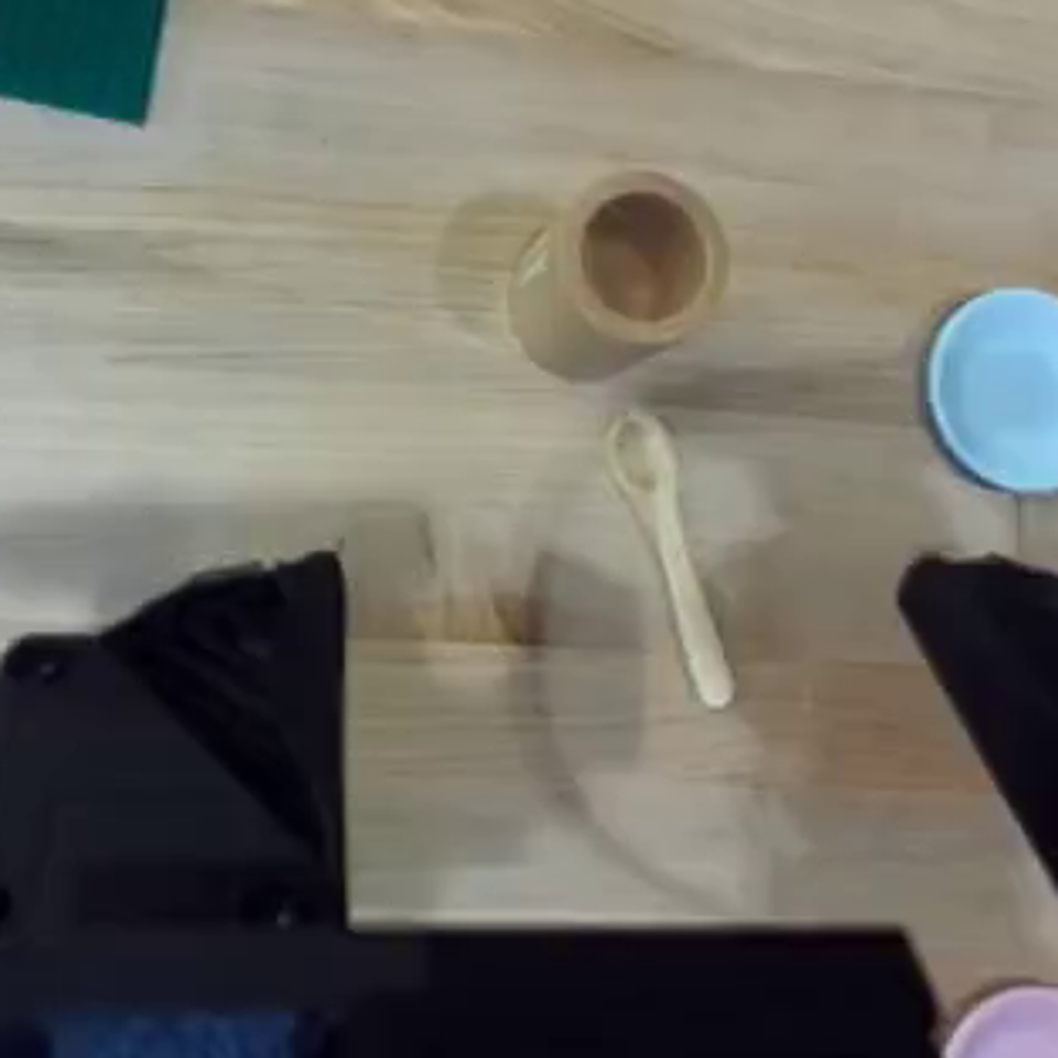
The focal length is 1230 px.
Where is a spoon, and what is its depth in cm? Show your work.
Location: (670, 556)
Edges: (626, 412), (723, 704)
Span in pixels = √((723 − 626)² + (704 − 412)²) = 308 px
Actual span ≈ 11.1 cm
Depth = focal length × actual span ÷ span in pixels = 1230 × 11.1 ÷ 308 = 44.3 cm
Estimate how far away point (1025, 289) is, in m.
0.48
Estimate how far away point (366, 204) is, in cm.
44.7
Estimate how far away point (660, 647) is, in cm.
44.6
